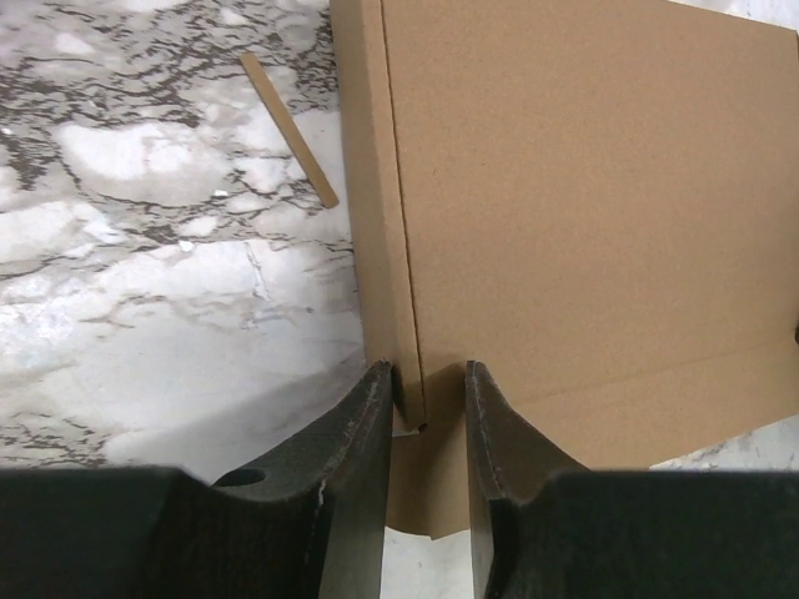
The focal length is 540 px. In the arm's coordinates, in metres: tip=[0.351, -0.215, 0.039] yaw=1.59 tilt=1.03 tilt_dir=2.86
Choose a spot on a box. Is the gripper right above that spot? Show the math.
Box: at (579, 146)
Where the gripper would land: (428, 374)
Error right in the picture ≈ 0.047 m
Error up in the picture ≈ 0.070 m
Picture right, in the arm's axes = (cos(yaw), sin(yaw)) = (cos(1.59), sin(1.59)) = (-0.019, 1.000)
Picture up, in the arm's axes = (-sin(yaw), cos(yaw)) = (-1.000, -0.019)
Move = error right × picture right + error up × picture up = 0.047 × (-0.019, 1.000) + 0.070 × (-1.000, -0.019) = (-0.071, 0.046) m
New position = tip + move = (0.351, -0.215) + (-0.071, 0.046) = (0.280, -0.169) m
Distance to move = √((-0.071)² + 0.046²) = 0.085 m
Lined up (within 0.02 m)? 0.085 ≥ 0.02, so no
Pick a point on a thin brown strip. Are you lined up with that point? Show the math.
Thin brown strip: at (252, 68)
Where the gripper would land: (428, 374)
Error right in the picture ≈ -0.045 m
Error up in the picture ≈ 0.089 m
Picture right, in the arm's axes = (cos(yaw), sin(yaw)) = (cos(1.59), sin(1.59)) = (-0.019, 1.000)
Picture up, in the arm's axes = (-sin(yaw), cos(yaw)) = (-1.000, -0.019)
Move = error right × picture right + error up × picture up = -0.045 × (-0.019, 1.000) + 0.089 × (-1.000, -0.019) = (-0.088, -0.047) m
New position = tip + move = (0.351, -0.215) + (-0.088, -0.047) = (0.263, -0.262) m
Distance to move = √((-0.088)² + (-0.047)²) = 0.100 m
Lined up (within 0.02 m)? 0.100 ≥ 0.02, so no
